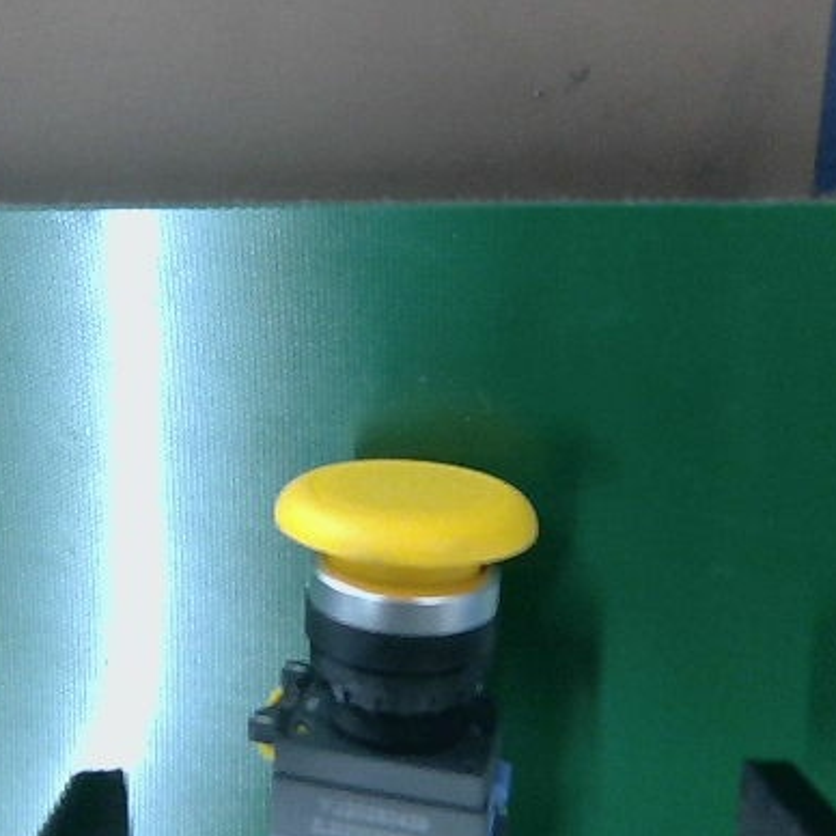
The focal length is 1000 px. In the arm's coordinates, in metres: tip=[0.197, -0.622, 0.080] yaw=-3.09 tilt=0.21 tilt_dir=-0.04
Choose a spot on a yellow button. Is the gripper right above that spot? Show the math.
Yellow button: at (395, 524)
Going straight down, the gripper lands at: (427, 787)
Gap right in the image ≈ -0.003 m
Gap up in the image ≈ 0.045 m
Image right, in the arm's axes = (cos(yaw), sin(yaw)) = (cos(-3.09), sin(-3.09)) = (-0.999, -0.052)
Image up, in the arm's axes = (-sin(yaw), cos(yaw)) = (0.052, -0.999)
Move = gap right * image right + gap up * image up = -0.003 * (-0.999, -0.052) + 0.045 * (0.052, -0.999) = (0.005, -0.045) m
Target = tip + move = (0.197, -0.622) + (0.005, -0.045) = (0.202, -0.667) m
Length of the move = sqrt(0.005^2 + (-0.045)^2) = 0.045 m
Lined up (within 0.02 m)? 0.045 >= 0.02, so no
